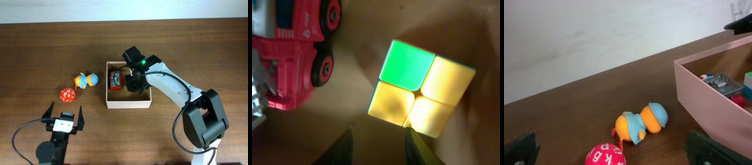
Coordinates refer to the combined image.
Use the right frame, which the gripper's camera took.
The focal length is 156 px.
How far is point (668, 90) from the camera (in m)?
0.398
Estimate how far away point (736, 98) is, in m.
0.245
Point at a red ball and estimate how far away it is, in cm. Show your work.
Pixel: (605, 158)
Edges: (586, 156), (624, 156)
Span in the image = 624 − 586 = 38 px
True span ≈ 5.6 cm
Distance from the camera = focal length × true span ÷ span in the image = 156 × 5.6 ÷ 38 = 23.0 cm
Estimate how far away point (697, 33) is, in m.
0.599
